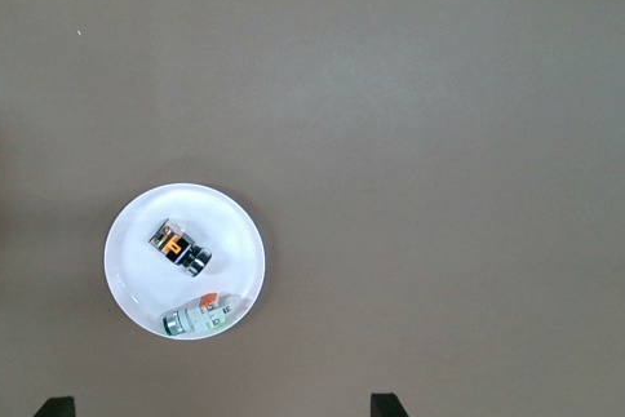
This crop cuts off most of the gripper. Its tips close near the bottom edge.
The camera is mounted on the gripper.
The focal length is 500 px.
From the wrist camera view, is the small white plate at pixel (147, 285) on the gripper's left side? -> Yes
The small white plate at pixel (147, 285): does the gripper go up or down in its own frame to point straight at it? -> Down
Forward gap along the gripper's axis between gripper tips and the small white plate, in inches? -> 16.5 inches
